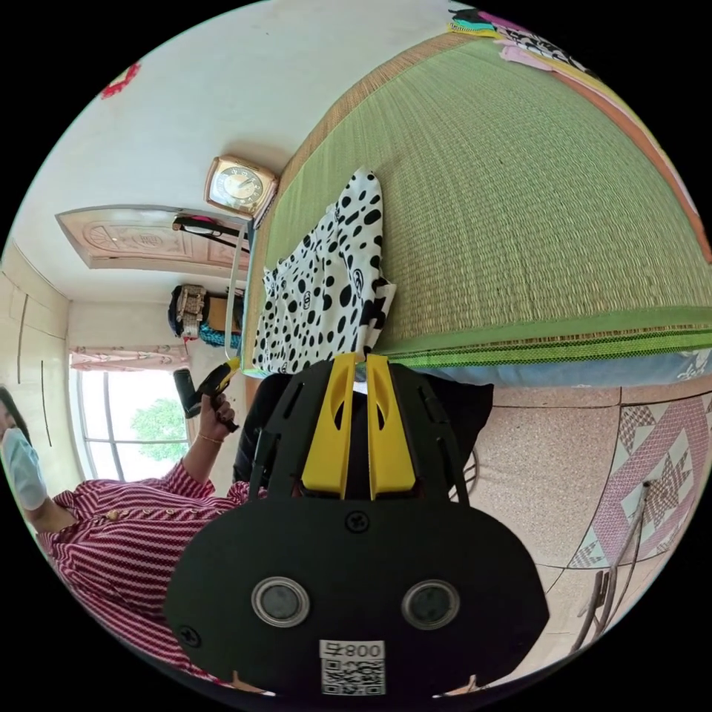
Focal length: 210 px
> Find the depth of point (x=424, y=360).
Around 22.5 centimetres.
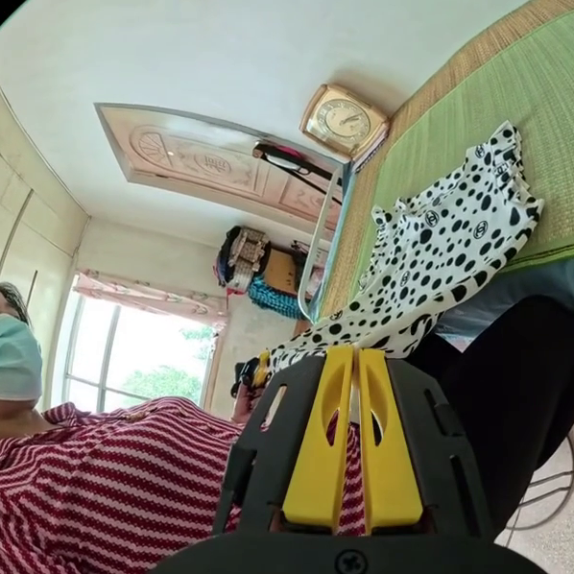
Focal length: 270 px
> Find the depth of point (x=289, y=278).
Around 298.6 centimetres.
